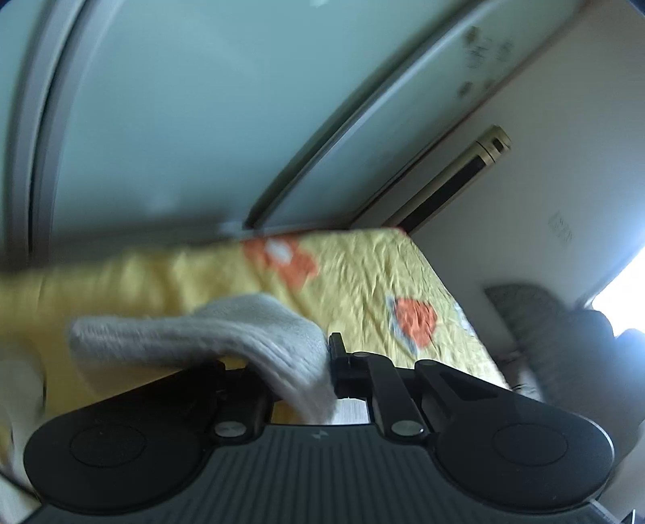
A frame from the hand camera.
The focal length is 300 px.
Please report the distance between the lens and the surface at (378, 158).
45.4 inches

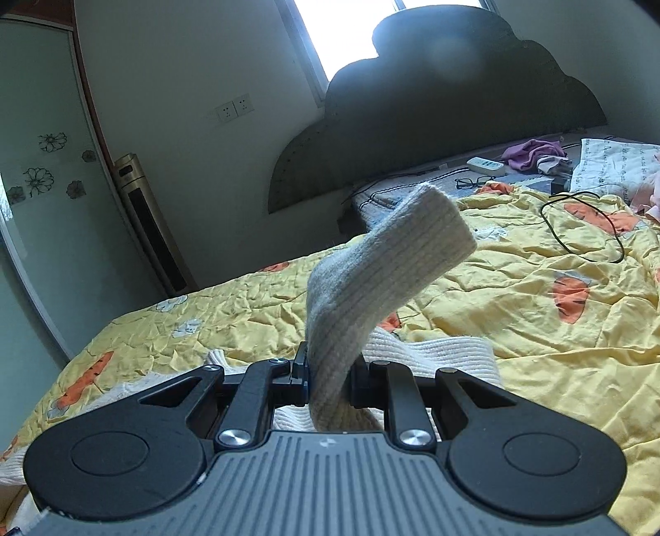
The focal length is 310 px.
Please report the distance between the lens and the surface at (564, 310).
10.1 inches

